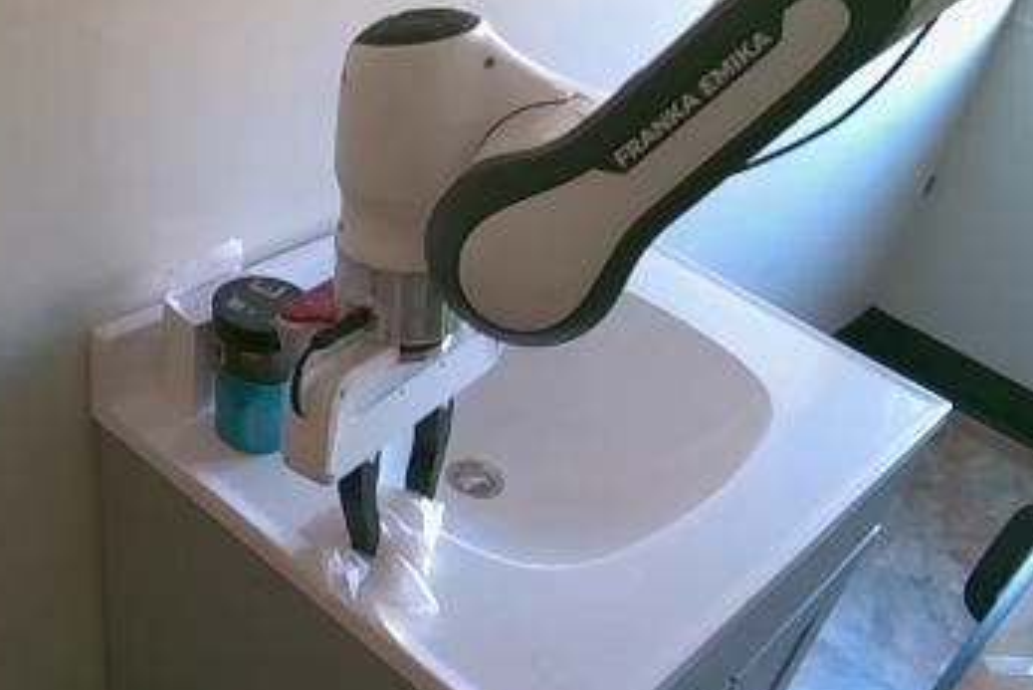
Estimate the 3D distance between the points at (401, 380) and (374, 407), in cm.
3.1
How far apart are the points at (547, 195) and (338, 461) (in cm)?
23.0
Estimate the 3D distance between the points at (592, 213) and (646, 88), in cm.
5.9
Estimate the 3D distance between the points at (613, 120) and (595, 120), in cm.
1.2
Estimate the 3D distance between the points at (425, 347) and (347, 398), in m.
0.07
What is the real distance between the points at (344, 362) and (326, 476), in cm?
7.0
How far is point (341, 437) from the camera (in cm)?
71.0
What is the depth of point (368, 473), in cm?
76.7
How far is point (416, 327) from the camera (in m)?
0.70
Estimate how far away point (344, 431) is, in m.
0.71
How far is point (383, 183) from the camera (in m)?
0.65
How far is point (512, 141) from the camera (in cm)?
59.6
